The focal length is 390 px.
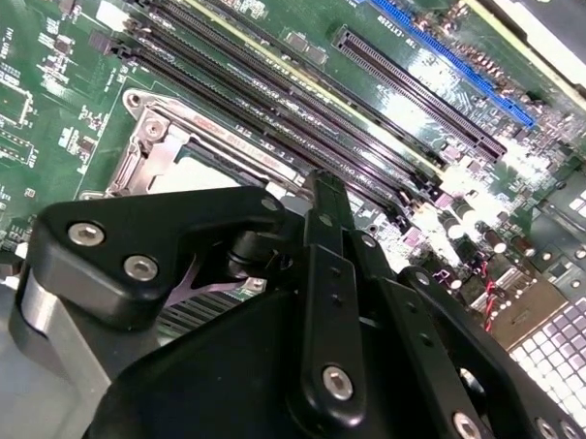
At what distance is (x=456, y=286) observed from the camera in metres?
0.201

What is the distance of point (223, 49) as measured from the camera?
150 millimetres

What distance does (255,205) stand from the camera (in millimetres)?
111

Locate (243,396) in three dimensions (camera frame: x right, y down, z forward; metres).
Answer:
(-0.008, 0.029, 0.063)

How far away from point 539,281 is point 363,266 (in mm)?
131

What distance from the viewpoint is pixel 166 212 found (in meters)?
0.091

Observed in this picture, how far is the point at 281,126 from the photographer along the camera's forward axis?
166 mm

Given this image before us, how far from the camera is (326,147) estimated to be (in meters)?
0.172

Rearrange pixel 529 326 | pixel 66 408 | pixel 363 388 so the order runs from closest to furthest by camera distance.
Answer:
pixel 363 388 < pixel 66 408 < pixel 529 326

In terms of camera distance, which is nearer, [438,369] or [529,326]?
[438,369]

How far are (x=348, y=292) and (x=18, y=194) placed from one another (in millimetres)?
172

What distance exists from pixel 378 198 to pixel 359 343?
0.118m

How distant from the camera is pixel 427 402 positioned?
71mm

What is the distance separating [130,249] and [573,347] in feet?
0.612

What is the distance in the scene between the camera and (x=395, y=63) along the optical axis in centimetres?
15.2

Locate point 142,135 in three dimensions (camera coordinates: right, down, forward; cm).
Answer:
(-6.4, -3.6, 16.3)

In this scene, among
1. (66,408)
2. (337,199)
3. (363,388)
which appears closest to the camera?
(363,388)

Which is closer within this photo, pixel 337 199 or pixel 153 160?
pixel 337 199

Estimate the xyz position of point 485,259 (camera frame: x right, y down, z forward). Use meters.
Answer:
(0.103, 0.021, 0.205)

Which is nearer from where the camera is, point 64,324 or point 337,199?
point 64,324

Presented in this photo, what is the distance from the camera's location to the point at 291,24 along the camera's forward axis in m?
0.148

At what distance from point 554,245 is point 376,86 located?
0.406 feet

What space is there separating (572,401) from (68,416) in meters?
0.214
